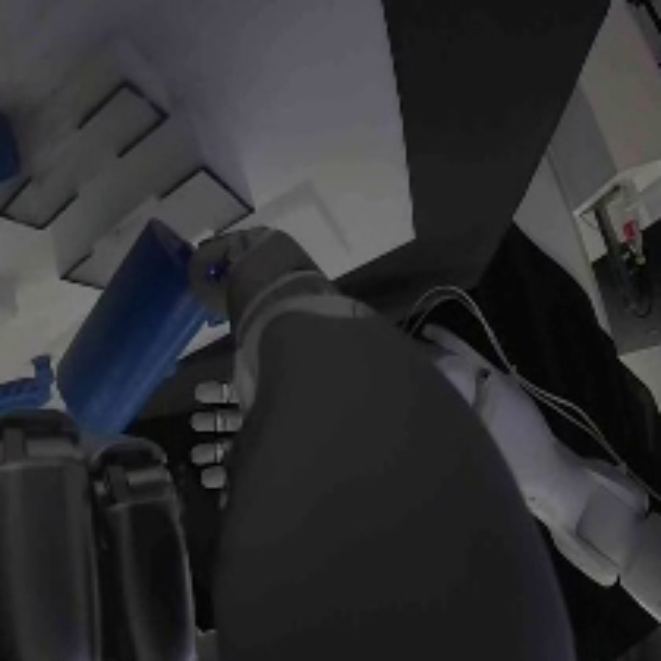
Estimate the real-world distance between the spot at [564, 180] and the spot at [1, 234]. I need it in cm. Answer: approximately 163.0 centimetres
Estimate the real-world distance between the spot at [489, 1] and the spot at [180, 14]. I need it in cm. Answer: approximately 11.2 centimetres
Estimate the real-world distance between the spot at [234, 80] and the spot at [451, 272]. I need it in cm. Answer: approximately 45.8 centimetres
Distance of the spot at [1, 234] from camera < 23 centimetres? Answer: yep
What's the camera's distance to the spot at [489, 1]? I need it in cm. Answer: approximately 14.1 centimetres
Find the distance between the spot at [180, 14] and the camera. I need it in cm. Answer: approximately 9.4 centimetres
